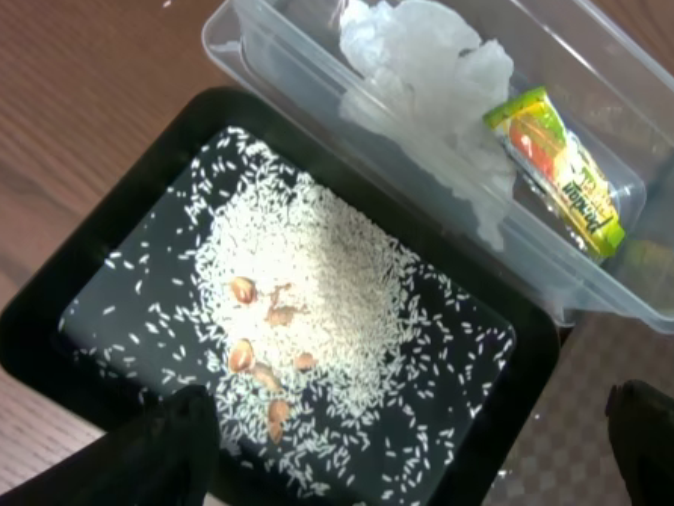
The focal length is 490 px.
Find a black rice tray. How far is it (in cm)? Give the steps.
Pixel: (227, 284)
Endpoints: (94, 211), (499, 465)
Span in the image = √((499 - 94)² + (465 - 211)²) = 478 px
Physical span ≈ 28.6 cm
Depth = focal length · physical span / span in the image = 490 · 28.6 / 478 = 29.3 cm
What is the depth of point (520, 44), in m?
0.34
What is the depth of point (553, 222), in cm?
36.4
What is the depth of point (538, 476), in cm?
34.0
